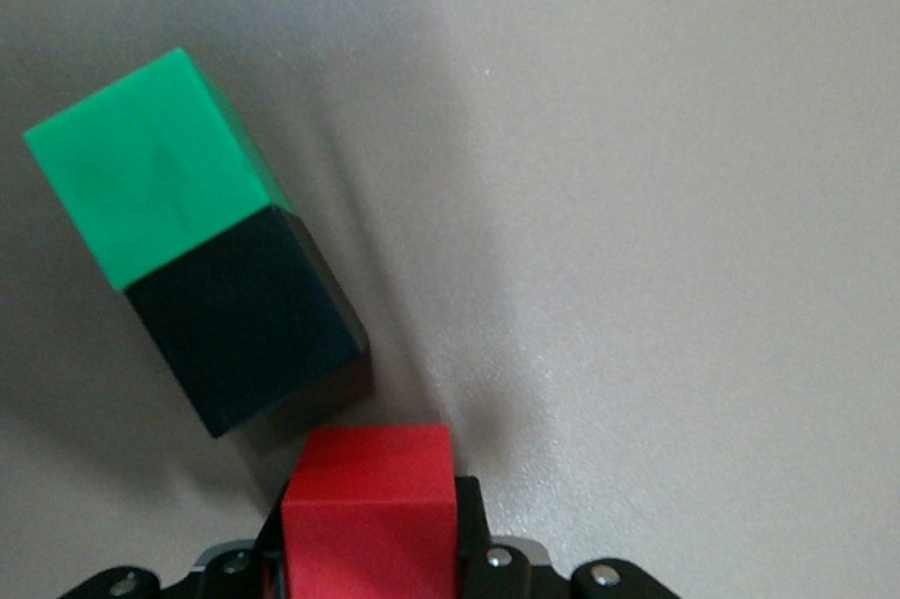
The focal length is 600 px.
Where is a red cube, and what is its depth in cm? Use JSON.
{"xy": [371, 520], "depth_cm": 11.6}
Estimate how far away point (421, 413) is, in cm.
15.7
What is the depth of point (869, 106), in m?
0.16
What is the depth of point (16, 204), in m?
0.15
